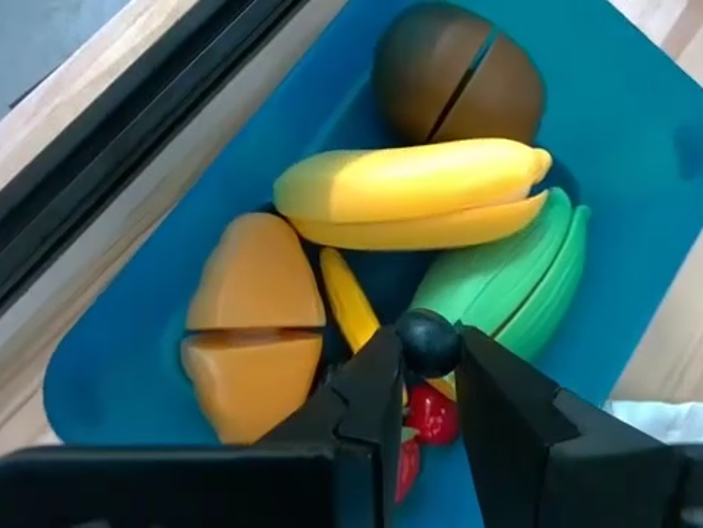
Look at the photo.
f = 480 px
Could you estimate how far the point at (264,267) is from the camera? ~0.152 m
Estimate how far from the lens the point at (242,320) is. ~0.146 m
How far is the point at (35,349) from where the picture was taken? ~0.175 m
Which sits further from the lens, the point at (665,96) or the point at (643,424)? The point at (643,424)
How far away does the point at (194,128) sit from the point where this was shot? ~0.184 m
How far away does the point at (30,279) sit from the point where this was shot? ~0.170 m
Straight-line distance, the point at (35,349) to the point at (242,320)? ~0.084 m
